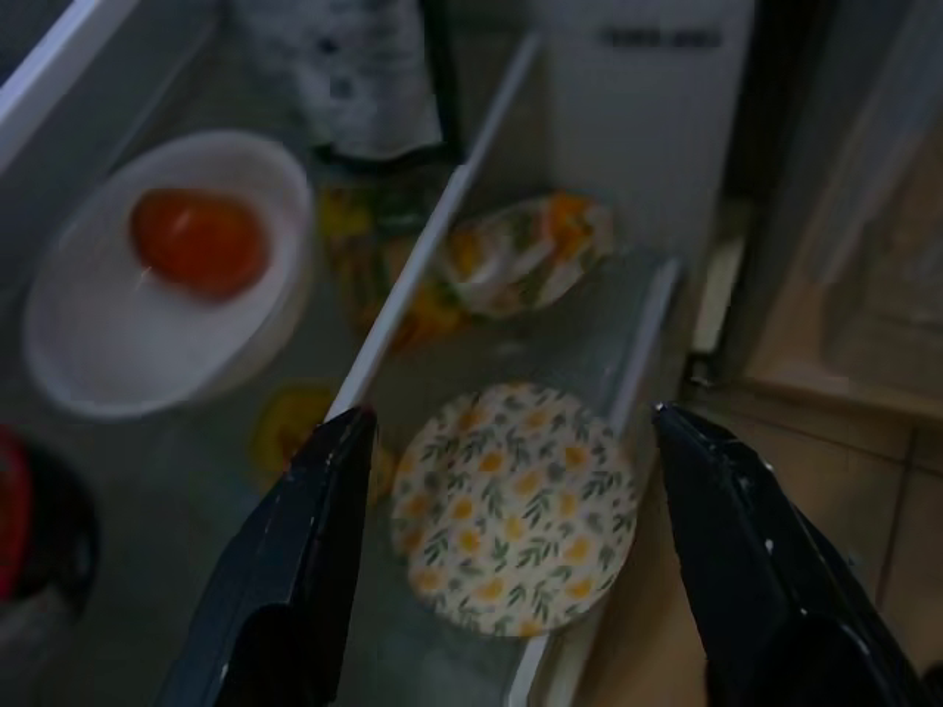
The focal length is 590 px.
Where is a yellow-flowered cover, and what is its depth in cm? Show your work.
Position in the image: (516, 485)
Opposite edges: (514, 385), (514, 635)
Size in pixels = 635 − 385 = 250 px
Real size ≈ 12.2 cm
Depth = focal length × real size / size in pixels = 590 × 12.2 / 250 = 28.8 cm
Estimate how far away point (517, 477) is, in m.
0.299
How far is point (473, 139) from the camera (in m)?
0.261
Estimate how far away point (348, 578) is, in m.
0.088
